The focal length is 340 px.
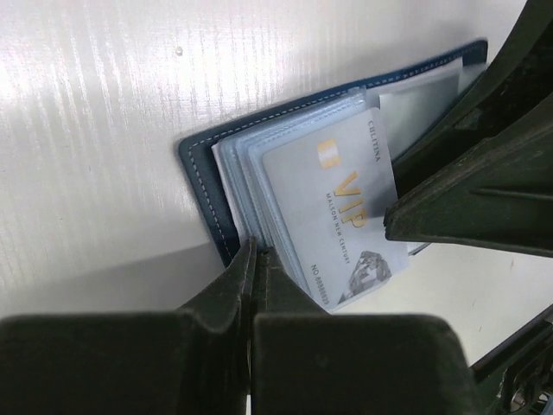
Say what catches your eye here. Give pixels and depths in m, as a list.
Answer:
- silver card (341, 217): 0.151 m

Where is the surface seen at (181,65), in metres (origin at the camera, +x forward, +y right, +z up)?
(0.124, -0.036, 0.054)

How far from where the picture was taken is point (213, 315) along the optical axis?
0.247 ft

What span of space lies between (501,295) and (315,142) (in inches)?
11.17

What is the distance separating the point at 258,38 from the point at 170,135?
0.054 meters

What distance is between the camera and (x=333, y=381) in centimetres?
3.0

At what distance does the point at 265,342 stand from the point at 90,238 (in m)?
0.109

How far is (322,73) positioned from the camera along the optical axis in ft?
0.515

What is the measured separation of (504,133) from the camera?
127 millimetres

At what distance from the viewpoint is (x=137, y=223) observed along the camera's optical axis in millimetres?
127

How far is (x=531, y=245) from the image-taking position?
0.138m

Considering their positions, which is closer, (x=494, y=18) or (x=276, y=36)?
(x=276, y=36)

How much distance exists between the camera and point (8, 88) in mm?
100

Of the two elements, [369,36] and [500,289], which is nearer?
[369,36]

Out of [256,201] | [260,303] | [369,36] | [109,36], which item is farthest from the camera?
[369,36]

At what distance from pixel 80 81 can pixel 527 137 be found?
0.155 meters

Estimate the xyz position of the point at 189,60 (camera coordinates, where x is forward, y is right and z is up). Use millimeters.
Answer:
(125, -33, 56)

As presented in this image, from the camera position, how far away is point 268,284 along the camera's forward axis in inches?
3.81
